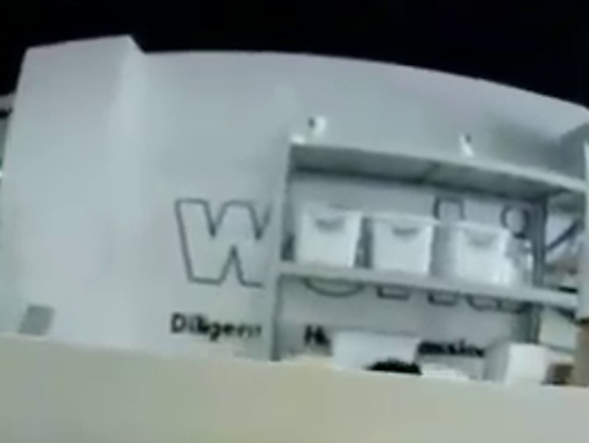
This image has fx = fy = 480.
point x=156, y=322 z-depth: 254 centimeters
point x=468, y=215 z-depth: 258 centimeters
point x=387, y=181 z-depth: 256 centimeters
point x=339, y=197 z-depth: 255 centimeters
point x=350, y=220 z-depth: 199 centimeters
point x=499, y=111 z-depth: 272 centimeters
